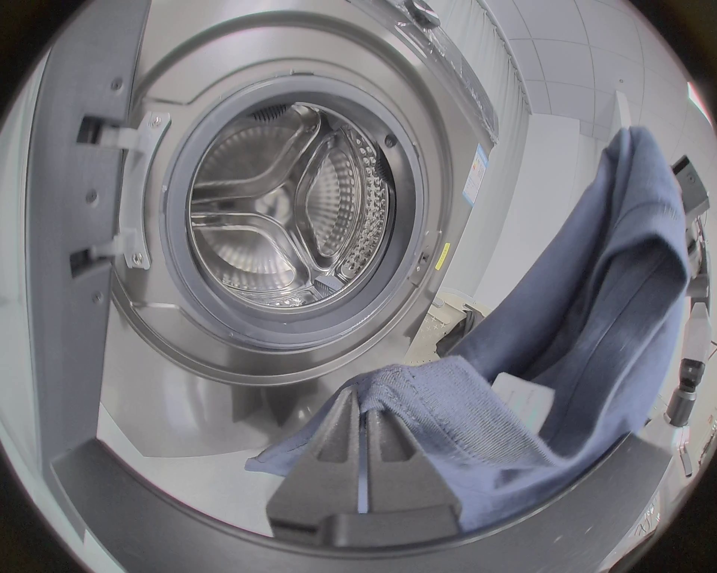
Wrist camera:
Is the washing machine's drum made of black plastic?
No, the drum is made of shiny, silver-coloured metal.

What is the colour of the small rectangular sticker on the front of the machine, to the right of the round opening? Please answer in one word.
Yellow

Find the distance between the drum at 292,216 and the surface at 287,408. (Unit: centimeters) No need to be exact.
Approx. 43 centimeters

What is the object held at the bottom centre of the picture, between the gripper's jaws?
It is a piece of fabric that appears to be a garment.

